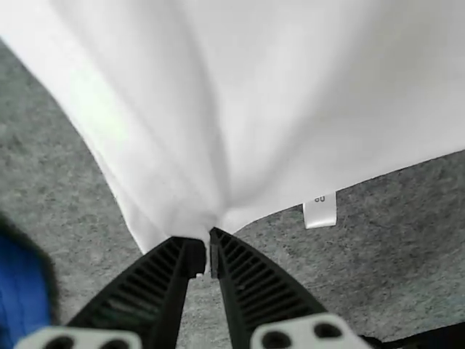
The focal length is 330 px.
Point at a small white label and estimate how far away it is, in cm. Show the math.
Pixel: (320, 211)
Edges: (303, 212), (337, 208)
Size in pixels = √((337 - 303)² + (212 - 208)²) = 34 px
True size ≈ 1.5 cm
Depth = focal length · true size / size in pixels = 330 · 1.5 / 34 = 14.6 cm
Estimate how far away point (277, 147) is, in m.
0.122
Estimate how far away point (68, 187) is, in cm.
12.9
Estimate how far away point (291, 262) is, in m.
0.176
